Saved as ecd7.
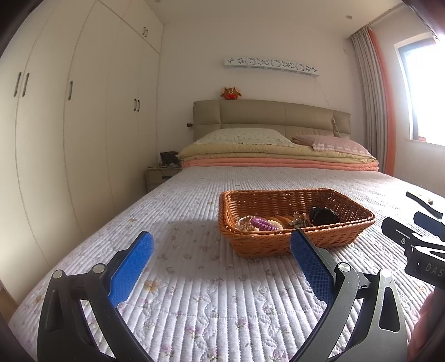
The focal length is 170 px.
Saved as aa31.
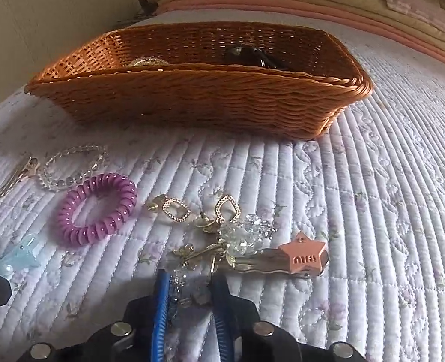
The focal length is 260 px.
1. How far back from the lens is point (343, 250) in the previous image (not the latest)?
23.5cm
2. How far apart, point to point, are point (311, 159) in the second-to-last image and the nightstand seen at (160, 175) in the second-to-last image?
140.1cm
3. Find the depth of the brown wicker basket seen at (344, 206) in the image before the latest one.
30.7cm
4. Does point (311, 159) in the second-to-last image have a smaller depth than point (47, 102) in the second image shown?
no
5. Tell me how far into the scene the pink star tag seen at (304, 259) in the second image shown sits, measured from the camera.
11.6cm
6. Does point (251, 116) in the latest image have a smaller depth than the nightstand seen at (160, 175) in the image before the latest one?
yes
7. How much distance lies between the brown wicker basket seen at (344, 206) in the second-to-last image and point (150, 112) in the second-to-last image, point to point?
195.6cm
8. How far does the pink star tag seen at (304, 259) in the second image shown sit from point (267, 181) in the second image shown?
6.4cm
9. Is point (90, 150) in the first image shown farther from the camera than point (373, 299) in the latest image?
yes
